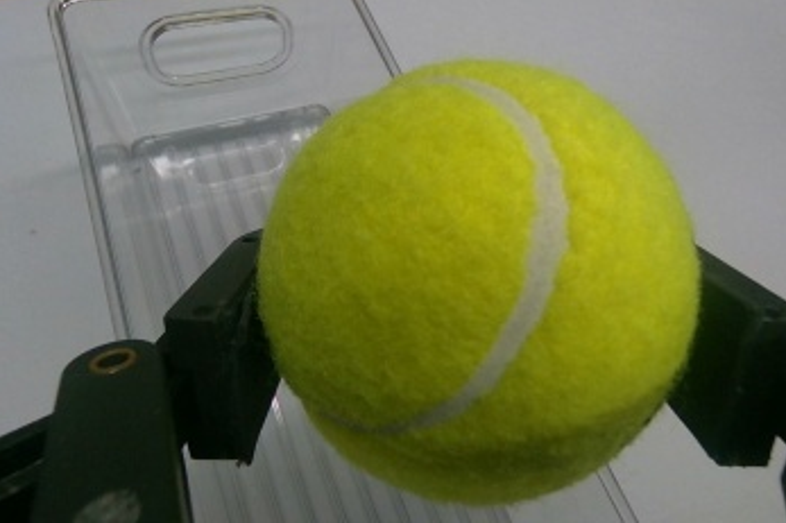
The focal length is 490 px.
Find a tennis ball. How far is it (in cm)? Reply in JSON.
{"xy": [481, 266], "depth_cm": 4.3}
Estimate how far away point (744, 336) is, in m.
0.07
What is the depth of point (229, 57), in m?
0.26
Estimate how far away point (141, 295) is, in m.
0.20
